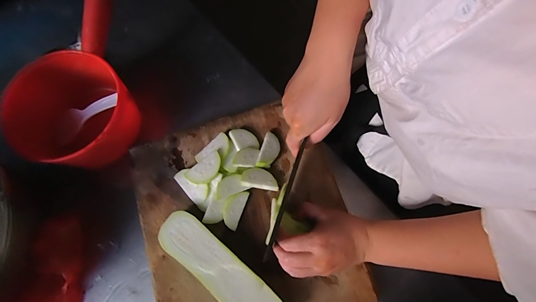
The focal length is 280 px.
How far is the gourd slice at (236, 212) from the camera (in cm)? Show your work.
Endpoints: (245, 191), (231, 230)
Actual size ≈ 6.4 cm
Apparent size = √((245 − 231)² + (230 − 191)²) = 41 px
Depth = focal length × actual size ÷ apparent size = 280 × 6.4 ÷ 41 = 43.7 cm
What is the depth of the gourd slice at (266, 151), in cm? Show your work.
Endpoints: (274, 133), (262, 167)
Actual size ≈ 5.8 cm
Apparent size = √((274 − 262)² + (167 − 133)²) = 36 px
Depth = focal length × actual size ÷ apparent size = 280 × 5.8 ÷ 36 = 45.1 cm
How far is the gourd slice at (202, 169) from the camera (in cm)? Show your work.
Endpoints: (188, 180), (219, 155)
Actual size ≈ 6.3 cm
Apparent size = √((219 − 188)² + (180 − 155)²) = 40 px
Depth = focal length × actual size ÷ apparent size = 280 × 6.3 ÷ 40 = 44.1 cm
